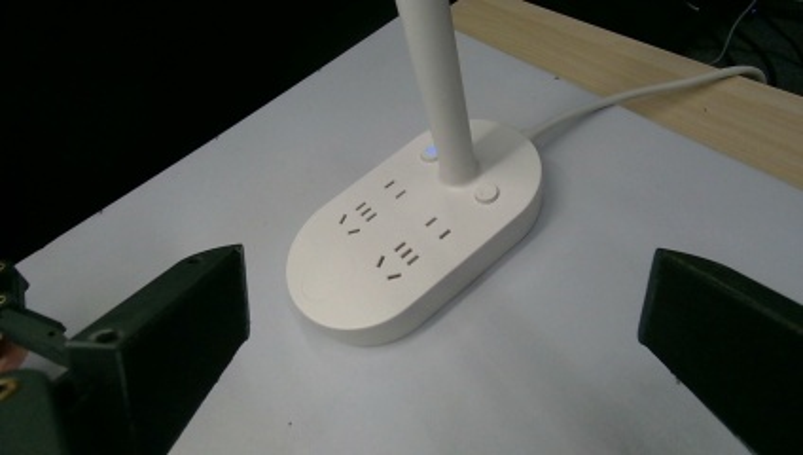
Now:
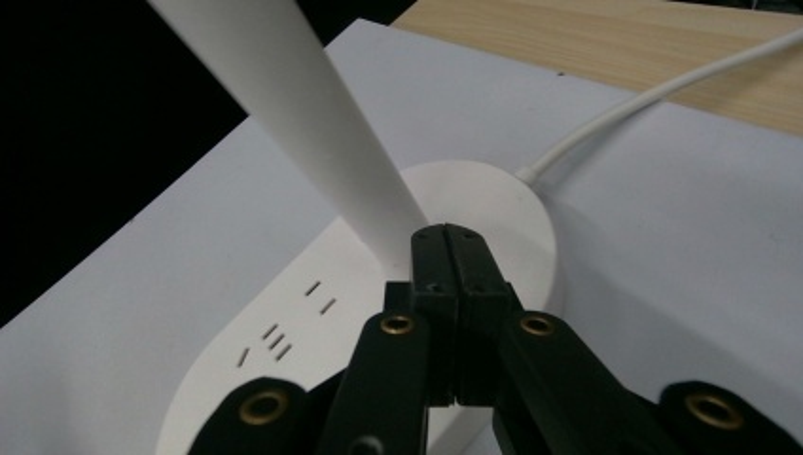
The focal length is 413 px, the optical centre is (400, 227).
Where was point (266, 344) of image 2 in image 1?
[358, 212]
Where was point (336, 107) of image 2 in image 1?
[455, 73]
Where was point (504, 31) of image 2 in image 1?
[520, 39]
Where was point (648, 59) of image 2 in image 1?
[615, 77]
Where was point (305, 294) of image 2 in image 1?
[385, 187]
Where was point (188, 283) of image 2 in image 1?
[273, 184]
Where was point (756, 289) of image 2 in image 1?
[642, 210]
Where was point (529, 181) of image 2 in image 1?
[528, 140]
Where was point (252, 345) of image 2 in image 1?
[349, 213]
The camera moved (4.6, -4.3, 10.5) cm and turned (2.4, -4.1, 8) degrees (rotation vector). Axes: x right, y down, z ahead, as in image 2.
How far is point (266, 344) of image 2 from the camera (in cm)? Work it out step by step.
Match in image 1: (358, 212)
Lens distortion: small
With the camera's turn undone = (358, 212) rotated by (-2.4, 4.1, -8) degrees = (387, 233)
Parallax in x = 387 - 266 = 121 px
Pixels from centre = 387 - 400 = -13 px
Depth = (focal length * move right - pixels from centre * move ahead) / parallax = (413 * 4.6 - (-13) * 10.5) / 121 = (1899.8 - (-136.5)) / 121 = 2036.3 / 121 = 16.8 cm
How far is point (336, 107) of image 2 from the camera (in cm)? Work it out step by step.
Match in image 1: (455, 73)
Lens distortion: small
With the camera's turn undone = (455, 73) rotated by (-2.4, 4.1, -8) degrees = (463, 83)
Parallax in x = 463 - 336 = 127 px
Pixels from centre = 463 - 400 = 63 px
Depth = (focal length * move right - pixels from centre * move ahead) / parallax = (413 * 4.6 - 63 * 10.5) / 127 = (1899.8 - 661.5) / 127 = 1238.3 / 127 = 9.8 cm
